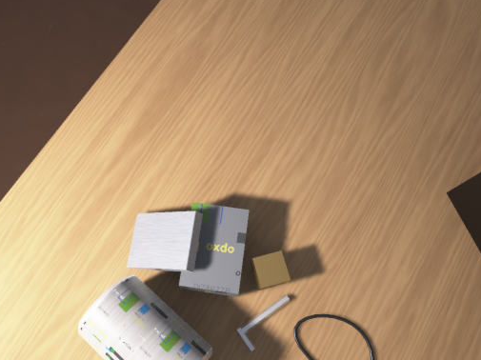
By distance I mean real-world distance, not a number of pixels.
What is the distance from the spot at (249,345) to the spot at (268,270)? 8 cm
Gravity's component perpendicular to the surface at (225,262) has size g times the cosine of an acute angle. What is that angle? 0 deg
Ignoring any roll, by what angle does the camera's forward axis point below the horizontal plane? 71 deg
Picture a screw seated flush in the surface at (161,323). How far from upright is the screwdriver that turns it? 39 deg
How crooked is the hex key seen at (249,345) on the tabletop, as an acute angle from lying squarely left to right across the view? 35 deg
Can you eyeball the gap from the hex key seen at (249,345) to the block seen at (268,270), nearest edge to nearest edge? 1 cm
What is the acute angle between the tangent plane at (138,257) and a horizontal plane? 35 deg
